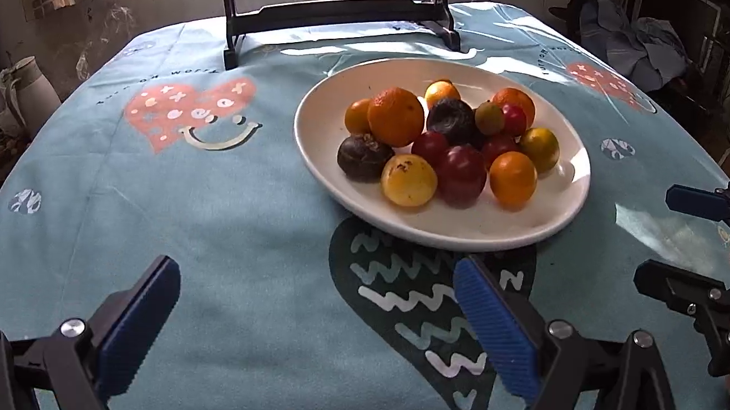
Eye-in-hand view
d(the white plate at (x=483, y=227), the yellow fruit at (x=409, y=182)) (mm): 65
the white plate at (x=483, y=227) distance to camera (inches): 8
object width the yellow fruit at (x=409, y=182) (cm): 4
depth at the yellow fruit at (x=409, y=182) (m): 0.21
